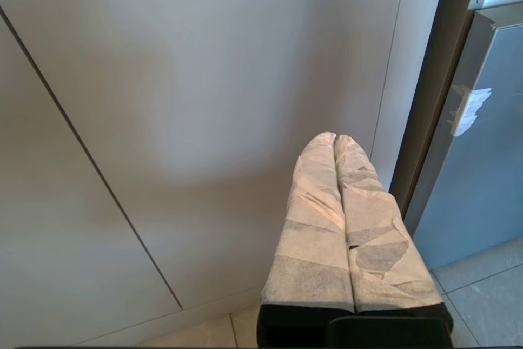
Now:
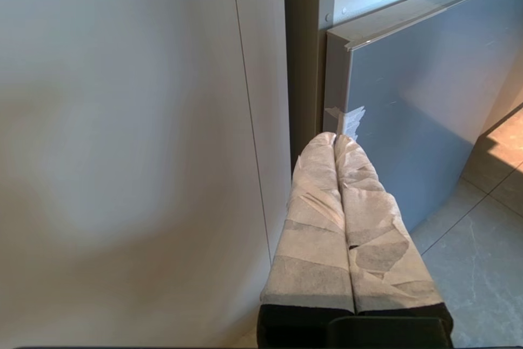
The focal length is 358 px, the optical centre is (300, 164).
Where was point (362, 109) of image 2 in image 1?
[488, 90]
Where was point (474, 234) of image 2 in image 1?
out of view
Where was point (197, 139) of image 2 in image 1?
[339, 84]
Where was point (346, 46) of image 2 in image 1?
[492, 25]
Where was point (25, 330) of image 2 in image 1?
[179, 199]
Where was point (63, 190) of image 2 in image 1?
[239, 95]
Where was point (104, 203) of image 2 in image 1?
[259, 116]
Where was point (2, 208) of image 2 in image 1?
[201, 95]
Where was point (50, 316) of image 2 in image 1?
[196, 196]
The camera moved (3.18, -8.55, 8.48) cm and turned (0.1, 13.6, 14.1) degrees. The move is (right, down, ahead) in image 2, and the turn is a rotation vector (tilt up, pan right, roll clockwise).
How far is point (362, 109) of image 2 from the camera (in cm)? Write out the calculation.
Same point in image 1: (488, 90)
Lens distortion: small
Without the rotation = (488, 90) rotated by (-0.1, -13.6, -14.1) degrees = (370, 67)
Shift in y = 67 - 109 = -42 px
Pixels from centre = 67 - 164 = -97 px
Depth = (focal length * move down - pixels from centre * move ahead) / shift = (358 * (-8.55) - (-97) * 8.48) / (-42) = (-3060.9 - (-822.56)) / (-42) = -2238.34 / (-42) = 53.3 cm
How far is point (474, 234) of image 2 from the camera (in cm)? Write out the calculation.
Same point in image 1: out of view, so can't triangulate
Depth: about 118.9 cm
